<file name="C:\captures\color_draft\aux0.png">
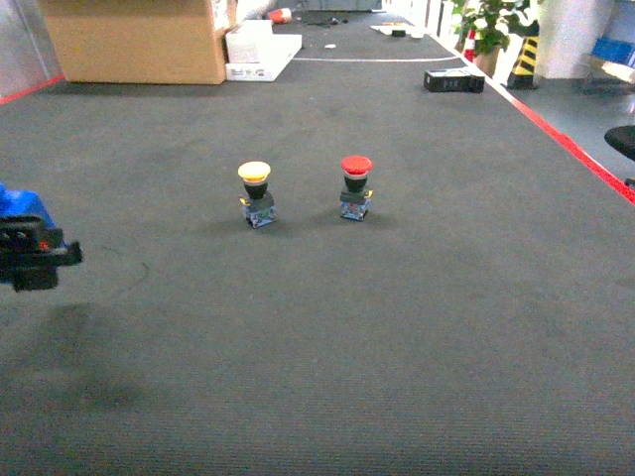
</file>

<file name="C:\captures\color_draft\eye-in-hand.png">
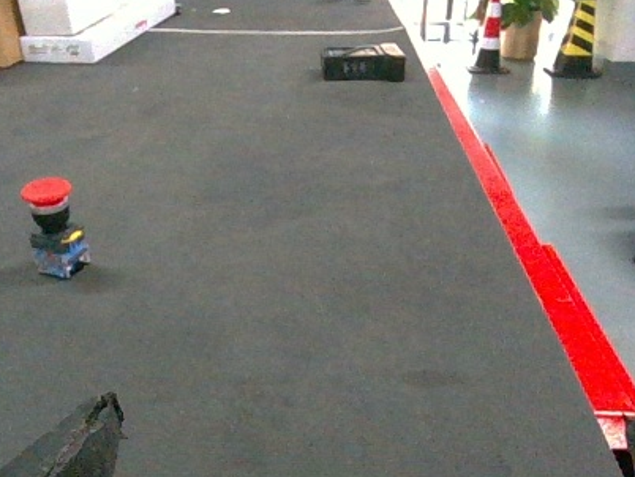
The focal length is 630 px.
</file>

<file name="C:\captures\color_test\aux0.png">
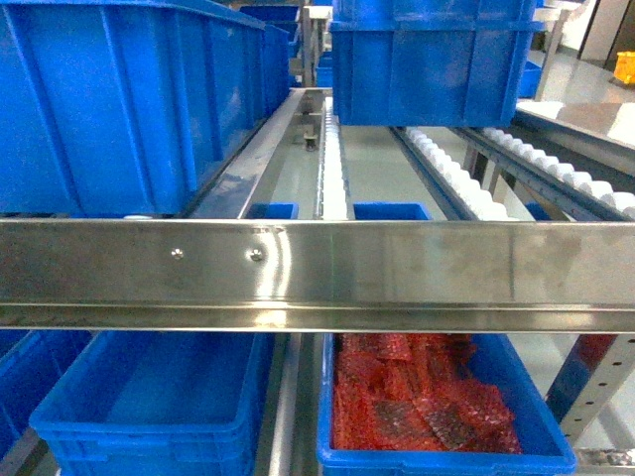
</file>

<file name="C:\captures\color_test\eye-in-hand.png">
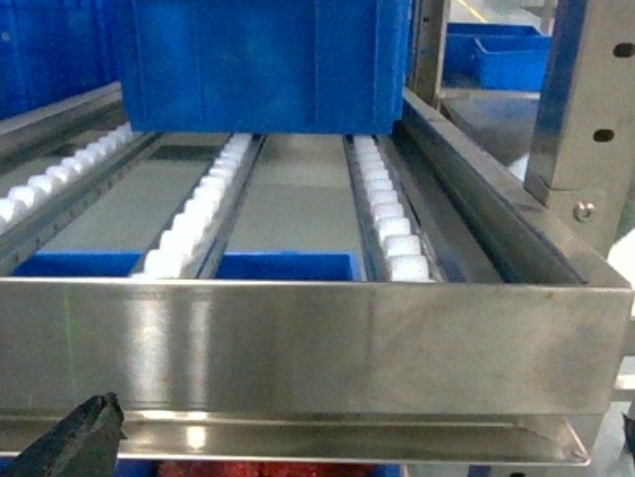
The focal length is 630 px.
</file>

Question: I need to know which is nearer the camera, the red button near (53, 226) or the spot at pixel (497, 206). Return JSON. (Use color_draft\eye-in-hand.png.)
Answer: {"result": "red button near (53, 226)"}

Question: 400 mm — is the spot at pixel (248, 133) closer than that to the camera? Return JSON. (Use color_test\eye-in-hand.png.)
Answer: {"result": false}

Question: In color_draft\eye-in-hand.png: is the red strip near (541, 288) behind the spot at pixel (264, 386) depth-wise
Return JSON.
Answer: {"result": true}

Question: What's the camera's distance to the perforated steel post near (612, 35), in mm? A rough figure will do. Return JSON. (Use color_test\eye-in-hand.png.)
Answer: {"result_mm": 350}

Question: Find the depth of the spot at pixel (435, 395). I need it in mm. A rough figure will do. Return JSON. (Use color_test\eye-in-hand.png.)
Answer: {"result_mm": 296}

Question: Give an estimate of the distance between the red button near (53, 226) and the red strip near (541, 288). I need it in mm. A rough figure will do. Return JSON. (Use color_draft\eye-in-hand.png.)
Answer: {"result_mm": 413}

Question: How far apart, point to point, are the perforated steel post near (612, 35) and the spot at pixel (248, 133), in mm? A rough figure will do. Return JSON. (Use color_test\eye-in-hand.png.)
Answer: {"result_mm": 479}

